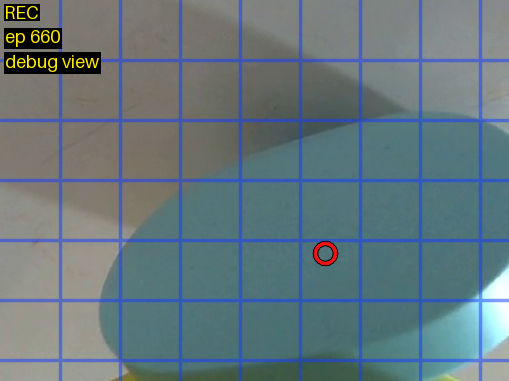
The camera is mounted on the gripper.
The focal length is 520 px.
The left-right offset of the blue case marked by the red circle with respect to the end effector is 4 millimeters to the right.
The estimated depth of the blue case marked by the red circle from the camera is 59 millimeters.
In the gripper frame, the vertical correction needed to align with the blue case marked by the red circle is 38 millimeters up.
